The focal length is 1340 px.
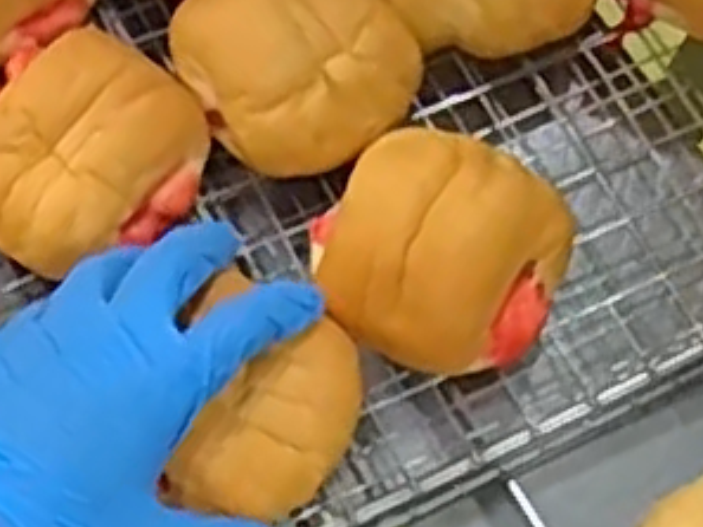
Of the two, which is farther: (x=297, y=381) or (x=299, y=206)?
(x=299, y=206)

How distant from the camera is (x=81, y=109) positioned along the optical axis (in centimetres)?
49.3

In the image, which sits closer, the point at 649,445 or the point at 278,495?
the point at 278,495

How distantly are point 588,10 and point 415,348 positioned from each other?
174 millimetres

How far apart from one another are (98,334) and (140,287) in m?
0.023

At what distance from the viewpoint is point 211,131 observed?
1.706 feet

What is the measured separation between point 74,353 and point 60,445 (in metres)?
0.031

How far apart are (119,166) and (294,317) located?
95 mm

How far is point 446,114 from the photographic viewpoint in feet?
1.810

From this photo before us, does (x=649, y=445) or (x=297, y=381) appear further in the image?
(x=649, y=445)

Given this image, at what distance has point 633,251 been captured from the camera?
1.822 ft

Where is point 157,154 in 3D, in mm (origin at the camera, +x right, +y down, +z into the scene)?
(-72, -40, 491)

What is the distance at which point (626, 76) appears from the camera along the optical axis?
0.568m

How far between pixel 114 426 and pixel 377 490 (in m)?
0.118

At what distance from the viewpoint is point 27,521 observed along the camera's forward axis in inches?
15.59

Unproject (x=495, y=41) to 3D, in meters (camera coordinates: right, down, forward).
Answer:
(0.058, -0.090, 0.548)

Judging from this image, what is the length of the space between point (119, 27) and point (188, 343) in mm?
184

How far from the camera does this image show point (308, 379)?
18.04 inches

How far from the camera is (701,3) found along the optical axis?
1.807 ft

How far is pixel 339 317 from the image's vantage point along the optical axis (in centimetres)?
47.7

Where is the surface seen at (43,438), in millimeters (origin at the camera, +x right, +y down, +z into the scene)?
(-94, 54, 404)
